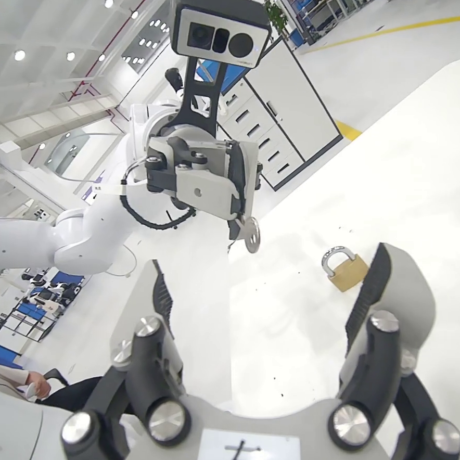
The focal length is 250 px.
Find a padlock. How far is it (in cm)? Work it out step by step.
Position in the image: (352, 270)
Opposite edges: (330, 280), (355, 255)
Span in pixels = sqrt((355 - 330)^2 + (280 - 255)^2) = 35 px
True span: about 4.2 cm
Distance = focal length * true span / span in pixels = 250 * 4.2 / 35 = 30.0 cm
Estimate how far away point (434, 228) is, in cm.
27.6
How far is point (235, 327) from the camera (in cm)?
42.9
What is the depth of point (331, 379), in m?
0.259
